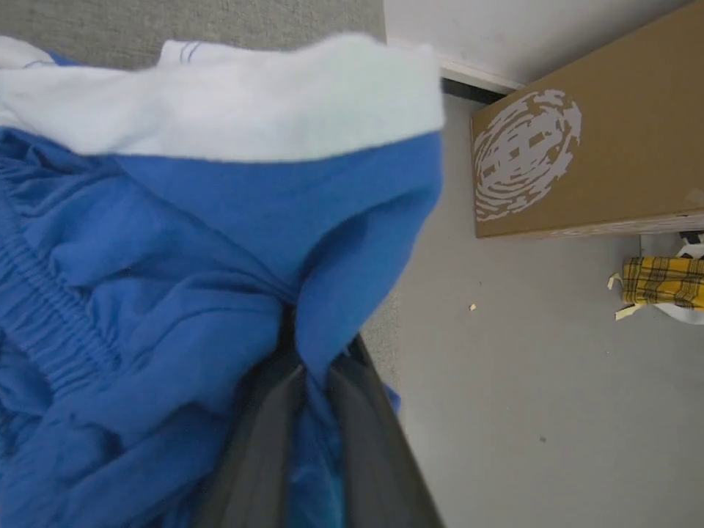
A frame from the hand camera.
**Question:** how far away is the cardboard box at pixel (x=620, y=147) from the spot at pixel (x=490, y=45)
Report lengths in centimeters.
**Answer:** 24.7

**Question:** Where along the depth axis is the yellow plaid cloth at pixel (x=694, y=290), counting from the camera? Report lengths in centimeters.
**Answer:** 90.1

**Question:** how far away is the cardboard box at pixel (x=620, y=147) from the camera in this shot
Report lengths in centimeters.
**Answer:** 51.9

**Question:** What's the camera's distance to the spot at pixel (x=511, y=198)? Report lengths in centimeters.
**Answer:** 68.1

**Question:** Looking at this photo, what's the depth of the spot at pixel (x=509, y=361)? Report lengths in centimeters.
**Answer:** 82.4

